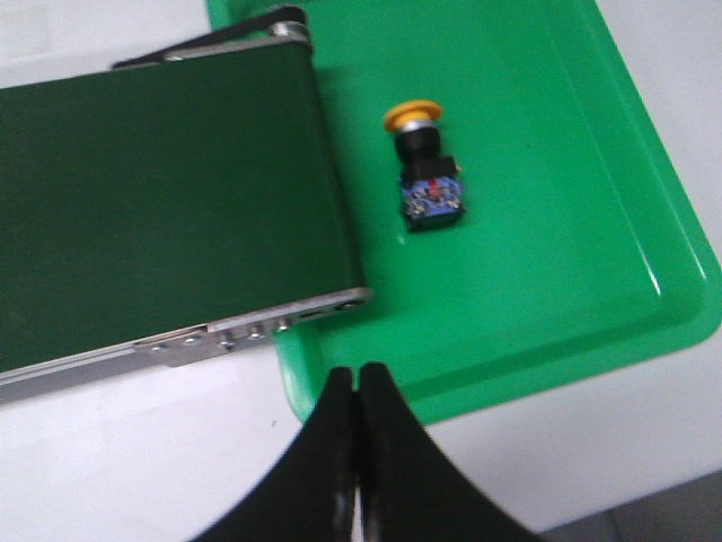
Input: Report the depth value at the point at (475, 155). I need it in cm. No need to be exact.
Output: Approximately 38 cm.
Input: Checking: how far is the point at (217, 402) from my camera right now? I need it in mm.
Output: Estimated at 316 mm.
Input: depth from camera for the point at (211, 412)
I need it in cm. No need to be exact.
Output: Approximately 31 cm.
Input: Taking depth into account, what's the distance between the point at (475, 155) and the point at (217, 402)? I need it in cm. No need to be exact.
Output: Somewhere around 23 cm.
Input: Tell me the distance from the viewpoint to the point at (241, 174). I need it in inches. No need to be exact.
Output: About 11 in.
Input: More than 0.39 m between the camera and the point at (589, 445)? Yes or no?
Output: No
